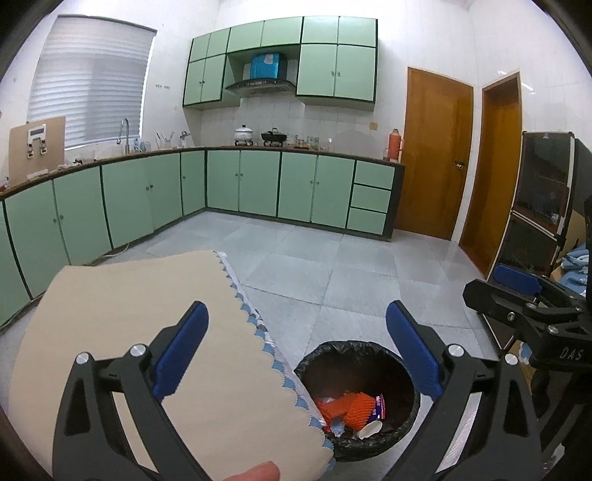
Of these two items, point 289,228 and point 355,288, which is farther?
point 289,228

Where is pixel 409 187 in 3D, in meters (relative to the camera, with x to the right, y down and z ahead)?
(1.332, -0.669, 2.455)

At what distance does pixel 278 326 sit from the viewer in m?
1.06

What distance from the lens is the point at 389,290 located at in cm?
141.8

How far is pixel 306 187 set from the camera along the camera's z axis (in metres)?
2.22

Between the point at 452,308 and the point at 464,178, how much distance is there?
6.199 ft

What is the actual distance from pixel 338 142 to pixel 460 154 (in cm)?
156.4

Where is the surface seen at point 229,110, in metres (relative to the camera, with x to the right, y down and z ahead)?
(-0.943, -1.817, 2.632)

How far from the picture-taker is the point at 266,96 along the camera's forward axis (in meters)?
2.45

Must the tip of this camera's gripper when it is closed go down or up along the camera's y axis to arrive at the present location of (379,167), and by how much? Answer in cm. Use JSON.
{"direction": "up", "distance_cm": 74.1}

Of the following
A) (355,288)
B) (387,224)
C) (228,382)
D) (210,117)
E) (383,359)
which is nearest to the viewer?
(228,382)

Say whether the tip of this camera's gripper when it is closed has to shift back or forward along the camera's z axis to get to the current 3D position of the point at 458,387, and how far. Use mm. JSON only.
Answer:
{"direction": "back", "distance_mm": 81}

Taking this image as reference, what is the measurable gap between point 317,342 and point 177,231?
1.73 metres

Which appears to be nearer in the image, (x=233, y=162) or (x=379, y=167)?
(x=379, y=167)

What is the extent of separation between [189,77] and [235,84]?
2.600ft

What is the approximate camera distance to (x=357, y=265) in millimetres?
1708

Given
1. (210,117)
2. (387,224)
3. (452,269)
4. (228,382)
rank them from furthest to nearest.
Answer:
(210,117), (387,224), (452,269), (228,382)

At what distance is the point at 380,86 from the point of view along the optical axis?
208.6 cm

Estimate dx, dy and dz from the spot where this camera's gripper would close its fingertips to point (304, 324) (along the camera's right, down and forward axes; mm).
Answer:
(29, 374, 960)

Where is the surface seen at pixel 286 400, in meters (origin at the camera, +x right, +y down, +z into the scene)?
(-0.016, 0.208, 0.248)

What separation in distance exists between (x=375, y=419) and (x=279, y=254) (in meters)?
1.41

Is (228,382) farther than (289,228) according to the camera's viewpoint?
No

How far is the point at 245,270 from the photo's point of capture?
59.07 inches

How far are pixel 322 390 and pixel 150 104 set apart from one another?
2962mm

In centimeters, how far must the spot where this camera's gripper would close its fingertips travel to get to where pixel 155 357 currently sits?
8.5

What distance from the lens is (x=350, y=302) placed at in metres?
1.28

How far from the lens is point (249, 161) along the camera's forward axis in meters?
2.28
